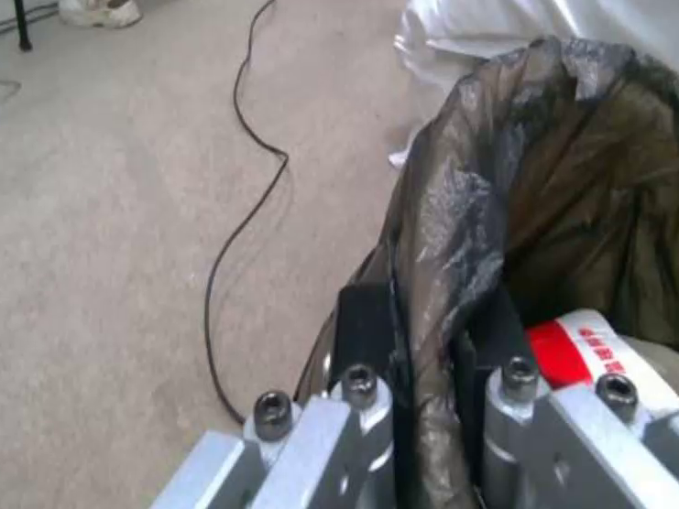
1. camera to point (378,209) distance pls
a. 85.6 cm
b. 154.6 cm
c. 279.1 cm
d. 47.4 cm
a. 85.6 cm
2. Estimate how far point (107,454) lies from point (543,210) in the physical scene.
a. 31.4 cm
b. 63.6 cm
b. 63.6 cm
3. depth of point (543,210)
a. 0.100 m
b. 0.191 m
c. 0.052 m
b. 0.191 m
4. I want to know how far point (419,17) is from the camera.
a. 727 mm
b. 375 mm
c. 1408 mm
a. 727 mm
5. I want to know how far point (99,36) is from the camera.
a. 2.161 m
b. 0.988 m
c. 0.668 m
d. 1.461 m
d. 1.461 m
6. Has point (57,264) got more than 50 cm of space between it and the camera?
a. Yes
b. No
a. Yes
